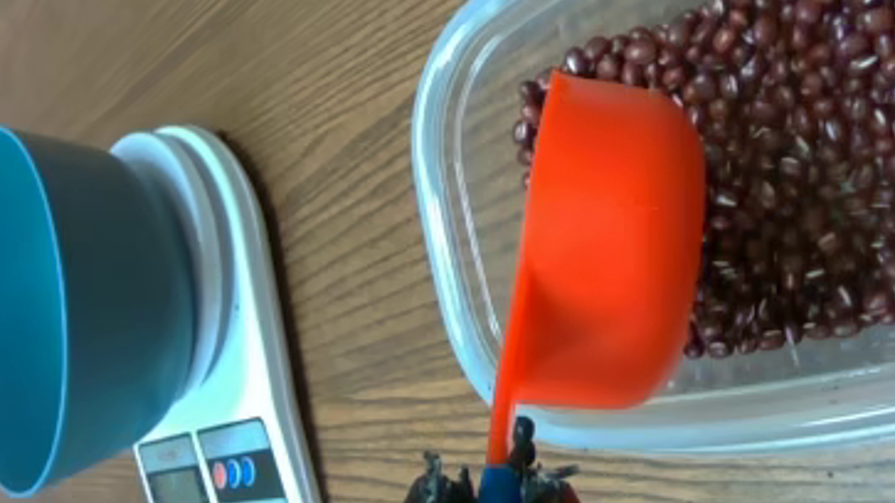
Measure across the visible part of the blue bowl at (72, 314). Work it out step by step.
Actual size ~ 14.0 cm
Edges: (71, 144), (71, 472)
Apparent size = 472 - 144 = 328 px
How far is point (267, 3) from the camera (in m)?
0.396
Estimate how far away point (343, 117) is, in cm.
35.8
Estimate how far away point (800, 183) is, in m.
0.202
